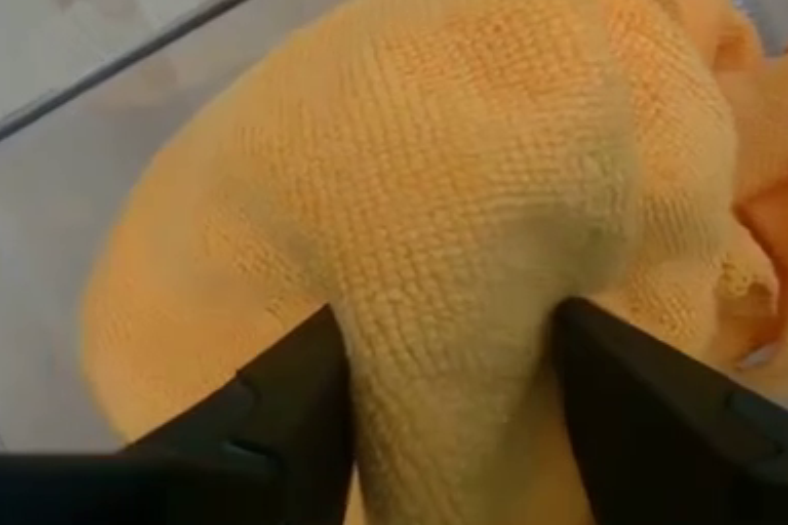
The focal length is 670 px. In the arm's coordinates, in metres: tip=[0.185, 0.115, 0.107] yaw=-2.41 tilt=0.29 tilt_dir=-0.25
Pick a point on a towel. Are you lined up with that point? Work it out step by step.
Towel: pixel (511, 142)
Spot straight below the gripper: (469, 318)
Offset right in the picture ≈ 0.006 m
Offset up in the picture ≈ 0.028 m
Picture right, in the arm's axes = (cos(yaw), sin(yaw)) = (cos(-2.41), sin(-2.41)) = (-0.744, -0.668)
Picture up, in the arm's axes = (-sin(yaw), cos(yaw)) = (0.668, -0.744)
Move = offset right × picture right + offset up × picture up = 0.006 × (-0.744, -0.668) + 0.028 × (0.668, -0.744) = (0.014, -0.025) m
Goal = tip + move = (0.185, 0.115) + (0.014, -0.025) = (0.199, 0.090) m
Length of the move = √(0.014² + (-0.025)²) = 0.029 m
Lined up (within 0.02 m)? 0.029 ≥ 0.02, so no
